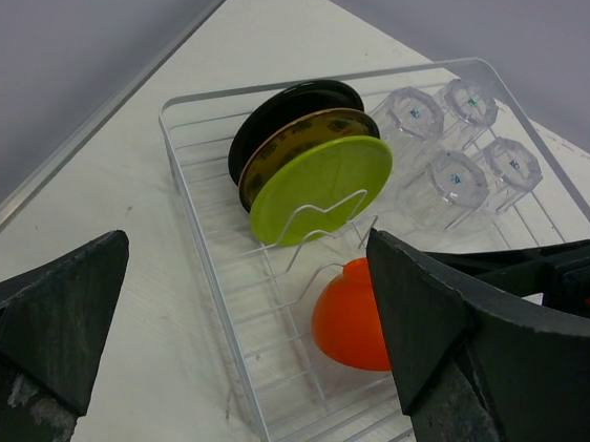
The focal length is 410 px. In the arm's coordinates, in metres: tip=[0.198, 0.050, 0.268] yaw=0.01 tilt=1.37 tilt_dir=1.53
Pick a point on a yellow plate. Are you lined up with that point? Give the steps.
Yellow plate: pixel (318, 127)
Where the gripper would land if lowered straight down: (184, 360)
Offset right in the image: about 0.088 m
Offset up in the image: about 0.172 m
Image right, in the arm's axes = (cos(yaw), sin(yaw)) = (cos(0.01), sin(0.01)) = (1.000, 0.010)
Image up, in the arm's axes = (-sin(yaw), cos(yaw)) = (-0.010, 1.000)
Move = offset right * image right + offset up * image up = 0.088 * (1.000, 0.010) + 0.172 * (-0.010, 1.000) = (0.086, 0.173) m
Target = tip + move = (0.198, 0.050) + (0.086, 0.173) = (0.284, 0.223) m
Length of the move = sqrt(0.086^2 + 0.173^2) = 0.193 m
Lined up (within 0.02 m)? 0.193 >= 0.02, so no
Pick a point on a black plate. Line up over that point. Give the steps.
Black plate: pixel (307, 98)
Where the gripper would land if lowered straight down: (184, 360)
Offset right in the image: about 0.077 m
Offset up in the image: about 0.199 m
Image right, in the arm's axes = (cos(yaw), sin(yaw)) = (cos(0.01), sin(0.01)) = (1.000, 0.010)
Image up, in the arm's axes = (-sin(yaw), cos(yaw)) = (-0.010, 1.000)
Move = offset right * image right + offset up * image up = 0.077 * (1.000, 0.010) + 0.199 * (-0.010, 1.000) = (0.075, 0.200) m
Target = tip + move = (0.198, 0.050) + (0.075, 0.200) = (0.273, 0.250) m
Length of the move = sqrt(0.075^2 + 0.200^2) = 0.214 m
Lined up before moving (within 0.02 m)? 0.214 >= 0.02, so no
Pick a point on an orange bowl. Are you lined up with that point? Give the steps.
Orange bowl: pixel (346, 331)
Where the gripper would land if lowered straight down: (184, 360)
Offset right in the image: about 0.115 m
Offset up in the image: about 0.012 m
Image right, in the arm's axes = (cos(yaw), sin(yaw)) = (cos(0.01), sin(0.01)) = (1.000, 0.010)
Image up, in the arm's axes = (-sin(yaw), cos(yaw)) = (-0.010, 1.000)
Move = offset right * image right + offset up * image up = 0.115 * (1.000, 0.010) + 0.012 * (-0.010, 1.000) = (0.115, 0.013) m
Target = tip + move = (0.198, 0.050) + (0.115, 0.013) = (0.313, 0.063) m
Length of the move = sqrt(0.115^2 + 0.013^2) = 0.116 m
Lined up (within 0.02 m)? 0.116 >= 0.02, so no
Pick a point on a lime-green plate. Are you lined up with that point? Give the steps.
Lime-green plate: pixel (339, 168)
Where the gripper would land if lowered straight down: (184, 360)
Offset right in the image: about 0.113 m
Offset up in the image: about 0.147 m
Image right, in the arm's axes = (cos(yaw), sin(yaw)) = (cos(0.01), sin(0.01)) = (1.000, 0.010)
Image up, in the arm's axes = (-sin(yaw), cos(yaw)) = (-0.010, 1.000)
Move = offset right * image right + offset up * image up = 0.113 * (1.000, 0.010) + 0.147 * (-0.010, 1.000) = (0.112, 0.148) m
Target = tip + move = (0.198, 0.050) + (0.112, 0.148) = (0.310, 0.198) m
Length of the move = sqrt(0.112^2 + 0.148^2) = 0.186 m
Lined up (within 0.02 m)? 0.186 >= 0.02, so no
